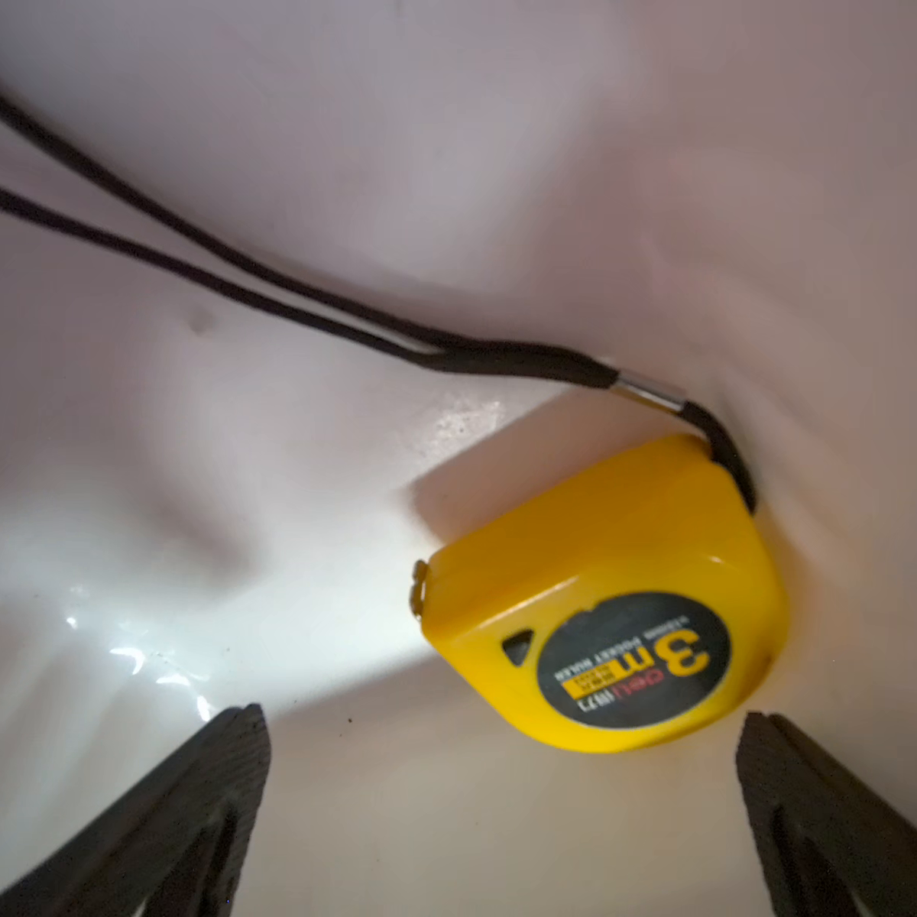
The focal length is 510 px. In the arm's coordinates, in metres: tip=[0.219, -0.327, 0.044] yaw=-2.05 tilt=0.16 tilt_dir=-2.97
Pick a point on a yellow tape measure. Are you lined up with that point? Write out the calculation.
Yellow tape measure: pixel (604, 609)
Where the gripper would land: (505, 694)
Error right in the picture ~ 0.018 m
Error up in the picture ~ 0.021 m
Picture right, in the arm's axes = (cos(yaw), sin(yaw)) = (cos(-2.05), sin(-2.05)) = (-0.461, -0.887)
Picture up, in the arm's axes = (-sin(yaw), cos(yaw)) = (0.887, -0.461)
Move = error right * picture right + error up * picture up = 0.018 * (-0.461, -0.887) + 0.021 * (0.887, -0.461) = (0.010, -0.026) m
Target = tip + move = (0.219, -0.327) + (0.010, -0.026) = (0.229, -0.353) m
Length of the move = sqrt(0.010**2 + (-0.026)**2) = 0.028 m
Lined up (within 0.02 m)? 0.028 >= 0.02, so no
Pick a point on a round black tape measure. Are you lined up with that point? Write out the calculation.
Round black tape measure: pixel (634, 657)
Where the gripper would land: (505, 694)
Error right in the picture ~ 0.026 m
Error up in the picture ~ 0.009 m
Picture right, in the arm's axes = (cos(yaw), sin(yaw)) = (cos(-2.05), sin(-2.05)) = (-0.461, -0.887)
Picture up, in the arm's axes = (-sin(yaw), cos(yaw)) = (0.887, -0.461)
Move = error right * picture right + error up * picture up = 0.026 * (-0.461, -0.887) + 0.009 * (0.887, -0.461) = (-0.004, -0.027) m
Target = tip + move = (0.219, -0.327) + (-0.004, -0.027) = (0.215, -0.354) m
Length of the move = sqrt((-0.004)**2 + (-0.027)**2) = 0.027 m
Lined up (within 0.02 m)? 0.027 >= 0.02, so no
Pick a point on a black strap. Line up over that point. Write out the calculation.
Black strap: pixel (446, 351)
Where the gripper would land: (505, 694)
Error right in the picture ~ -0.007 m
Error up in the picture ~ 0.061 m
Picture right, in the arm's axes = (cos(yaw), sin(yaw)) = (cos(-2.05), sin(-2.05)) = (-0.461, -0.887)
Picture up, in the arm's axes = (-sin(yaw), cos(yaw)) = (0.887, -0.461)
Move = error right * picture right + error up * picture up = -0.007 * (-0.461, -0.887) + 0.061 * (0.887, -0.461) = (0.057, -0.022) m
Target = tip + move = (0.219, -0.327) + (0.057, -0.022) = (0.276, -0.349) m
Length of the move = sqrt(0.057**2 + (-0.022)**2) = 0.061 m
Already lined up (within 0.02 m)? 0.061 >= 0.02, so no
